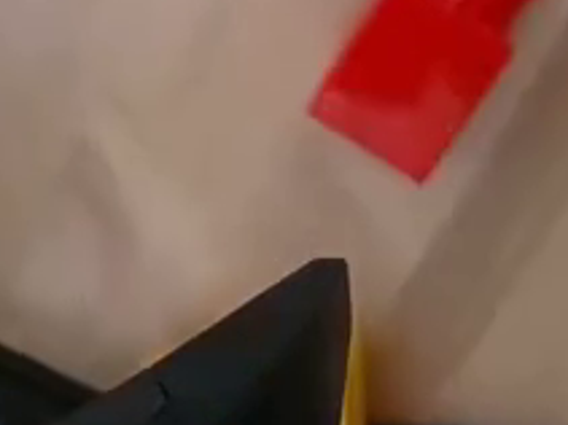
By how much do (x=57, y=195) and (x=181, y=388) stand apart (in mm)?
181

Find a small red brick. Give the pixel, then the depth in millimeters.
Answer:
(432, 41), 178 millimeters

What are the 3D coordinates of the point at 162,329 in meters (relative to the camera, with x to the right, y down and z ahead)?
(-0.032, 0.032, 0.256)

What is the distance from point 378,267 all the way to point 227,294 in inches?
1.67

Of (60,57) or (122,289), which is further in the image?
(122,289)

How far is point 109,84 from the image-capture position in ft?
0.762

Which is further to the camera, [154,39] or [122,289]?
[122,289]

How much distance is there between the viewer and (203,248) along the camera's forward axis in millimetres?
244

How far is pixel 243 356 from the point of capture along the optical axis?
8.0 cm

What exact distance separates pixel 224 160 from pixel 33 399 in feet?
0.268

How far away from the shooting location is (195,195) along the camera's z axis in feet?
0.784

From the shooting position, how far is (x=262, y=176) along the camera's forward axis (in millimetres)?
233

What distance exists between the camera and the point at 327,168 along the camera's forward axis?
228 millimetres

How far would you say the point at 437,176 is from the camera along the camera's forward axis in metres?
0.223

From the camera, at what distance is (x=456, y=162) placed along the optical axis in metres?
0.220

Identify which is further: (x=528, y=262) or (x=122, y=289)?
(x=122, y=289)

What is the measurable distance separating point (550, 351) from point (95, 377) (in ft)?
0.424

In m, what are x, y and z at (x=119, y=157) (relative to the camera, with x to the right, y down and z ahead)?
(-0.041, -0.015, 0.239)
